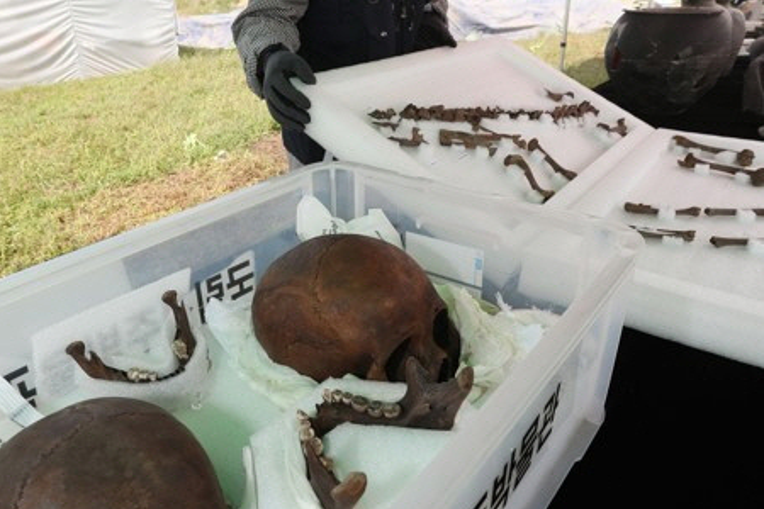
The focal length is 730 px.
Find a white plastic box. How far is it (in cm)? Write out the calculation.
Position in the image: (503, 111)
Opposite edges: (309, 97), (649, 131)
Size in pixels = sqrt((649 - 309)^2 + (131 - 97)^2) = 342 px
Real size: about 54.1 cm
Distance from the camera = focal length * real size / size in pixels = 730 * 54.1 / 342 = 115.5 cm
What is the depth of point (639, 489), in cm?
66.0
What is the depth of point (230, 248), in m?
0.81
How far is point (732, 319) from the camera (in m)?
0.79
